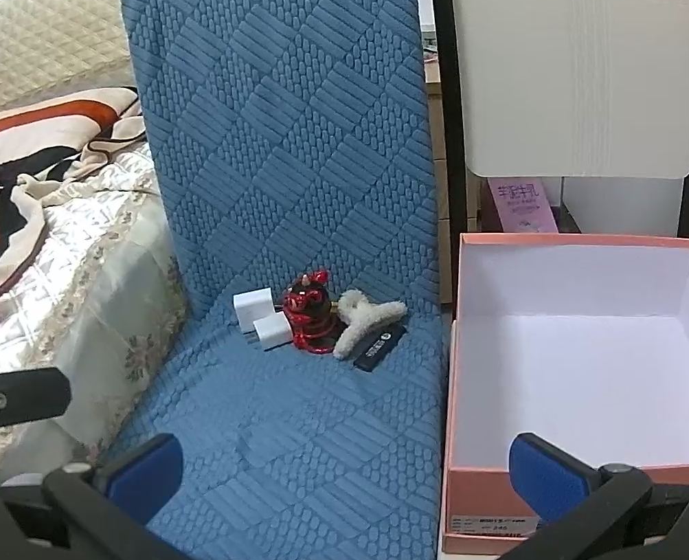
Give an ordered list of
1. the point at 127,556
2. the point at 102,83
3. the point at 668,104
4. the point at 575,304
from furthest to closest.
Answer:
the point at 102,83
the point at 575,304
the point at 668,104
the point at 127,556

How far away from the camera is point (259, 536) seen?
423 mm

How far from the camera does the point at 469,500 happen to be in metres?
0.319

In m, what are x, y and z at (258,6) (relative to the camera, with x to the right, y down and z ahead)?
(-0.082, -0.266, 0.434)

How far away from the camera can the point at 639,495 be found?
0.229 feet

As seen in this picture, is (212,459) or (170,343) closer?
(212,459)

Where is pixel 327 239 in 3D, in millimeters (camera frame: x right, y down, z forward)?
(-19, -44, 550)

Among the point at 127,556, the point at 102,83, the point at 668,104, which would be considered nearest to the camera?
the point at 127,556

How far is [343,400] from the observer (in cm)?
55.5

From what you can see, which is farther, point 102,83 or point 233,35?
point 102,83

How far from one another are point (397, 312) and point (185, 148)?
302 mm

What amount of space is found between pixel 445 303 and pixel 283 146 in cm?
27.0

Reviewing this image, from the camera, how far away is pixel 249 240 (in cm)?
56.3

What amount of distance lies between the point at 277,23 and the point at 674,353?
0.562m

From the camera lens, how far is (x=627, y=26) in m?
0.382

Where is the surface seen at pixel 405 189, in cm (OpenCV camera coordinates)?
(6.3, -9.4, 51.6)

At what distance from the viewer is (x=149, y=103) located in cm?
49.7

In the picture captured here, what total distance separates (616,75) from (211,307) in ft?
1.744

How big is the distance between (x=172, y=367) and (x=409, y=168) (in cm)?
39.9

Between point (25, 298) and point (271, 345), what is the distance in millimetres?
316

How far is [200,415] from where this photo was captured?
0.565 meters

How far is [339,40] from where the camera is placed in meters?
0.439

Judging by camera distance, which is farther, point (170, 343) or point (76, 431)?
point (170, 343)
